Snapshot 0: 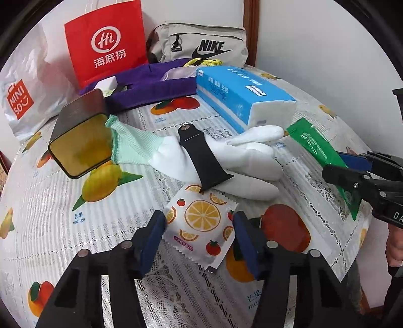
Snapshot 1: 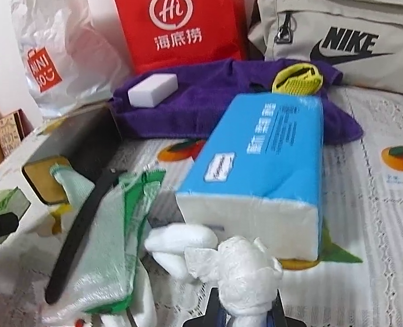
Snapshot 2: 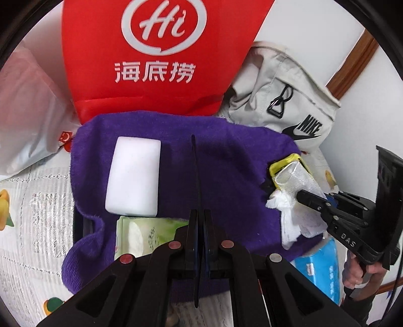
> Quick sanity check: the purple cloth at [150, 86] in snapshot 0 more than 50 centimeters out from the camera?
No
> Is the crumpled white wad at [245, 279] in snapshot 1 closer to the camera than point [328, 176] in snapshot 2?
Yes
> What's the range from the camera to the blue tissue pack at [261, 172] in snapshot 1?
16.5 centimeters
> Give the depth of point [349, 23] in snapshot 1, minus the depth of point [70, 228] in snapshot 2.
25.0 centimeters
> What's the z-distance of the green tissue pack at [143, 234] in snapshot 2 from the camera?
12.4 centimeters
